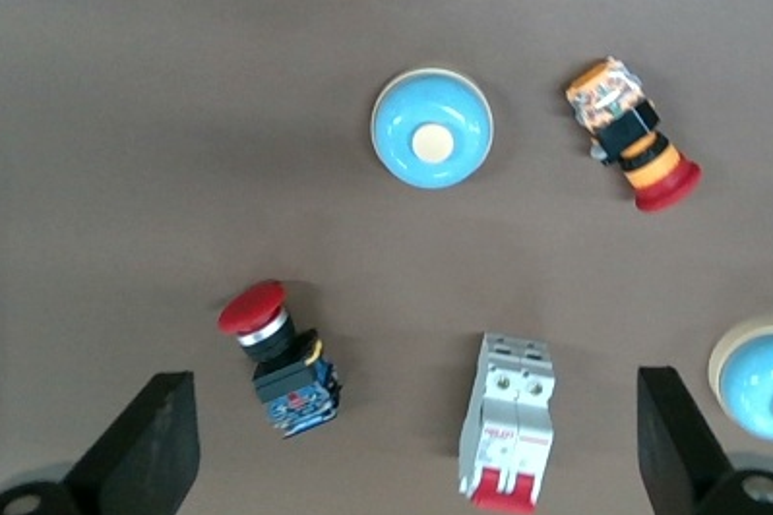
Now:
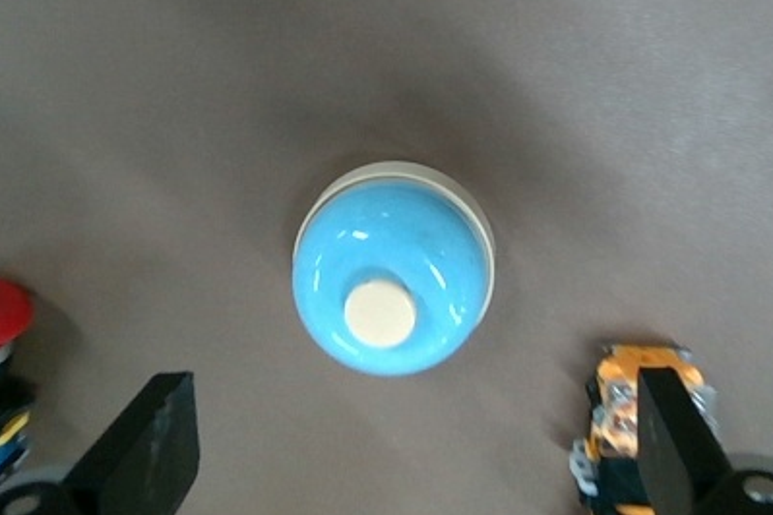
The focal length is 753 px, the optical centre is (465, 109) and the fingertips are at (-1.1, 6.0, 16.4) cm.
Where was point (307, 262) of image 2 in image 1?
[384, 150]
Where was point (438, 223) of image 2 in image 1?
[433, 85]
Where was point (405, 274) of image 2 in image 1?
[431, 117]
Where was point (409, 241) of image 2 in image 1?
[422, 101]
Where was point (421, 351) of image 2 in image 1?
[467, 153]
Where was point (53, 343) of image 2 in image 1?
[305, 298]
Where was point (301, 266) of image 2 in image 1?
[384, 155]
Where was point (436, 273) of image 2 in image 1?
[448, 109]
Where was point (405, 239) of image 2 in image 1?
[420, 102]
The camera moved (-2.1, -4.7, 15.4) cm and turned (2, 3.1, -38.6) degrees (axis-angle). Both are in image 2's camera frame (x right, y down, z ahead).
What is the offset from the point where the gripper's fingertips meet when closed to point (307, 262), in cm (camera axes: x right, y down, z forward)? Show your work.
Match in image 1: (384, 150)
Lens distortion: small
Corrected for the turn = (384, 150) rotated by (-2, -3.1, 38.6) degrees = (329, 101)
Disparity in y = 101 - 262 = -161 px
Pixels from centre = 101 - 109 = -8 px
Depth = (focal length · move down - pixels from centre · move ahead) / disparity = (753 · (-4.7) - (-8) · 15.4) / (-161) = (-3539.1 - (-123.2)) / (-161) = -3415.9 / (-161) = 21.2 cm
Right of the camera = (x - centre x) · depth / focal length = (307 - 465) · 21.2 / 753 = -4.4 cm
Down from the camera = (y - centre y) · depth / focal length = (262 - 109) · 21.2 / 753 = 4.3 cm
Offset = (right, down, depth) - fingertips = (-4.4, 4.3, 21.2) - (-1.1, 6.0, 16.4) = (-3.3, -1.7, 4.8) cm
Between the fingers? no
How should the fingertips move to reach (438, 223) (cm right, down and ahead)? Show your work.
Match in image 1: (433, 85)
Lens distortion: small
Corrected for the turn = (433, 85) rotated by (-2, -3.1, 38.6) degrees = (409, 81)
Disparity in y = 81 - 223 = -142 px
Pixels from centre = 81 - 109 = -28 px
Depth = (focal length · move down - pixels from centre · move ahead) / disparity = (753 · (-4.7) - (-28) · 15.4) / (-142) = (-3539.1 - (-431.2)) / (-142) = -3107.9 / (-142) = 21.9 cm
Right of the camera = (x - centre x) · depth / focal length = (438 - 465) · 21.9 / 753 = -0.8 cm
Down from the camera = (y - centre y) · depth / focal length = (223 - 109) · 21.9 / 753 = 3.3 cm
Offset = (right, down, depth) - fingertips = (-0.8, 3.3, 21.9) - (-1.1, 6.0, 16.4) = (0.3, -2.7, 5.5) cm
Between the fingers? no
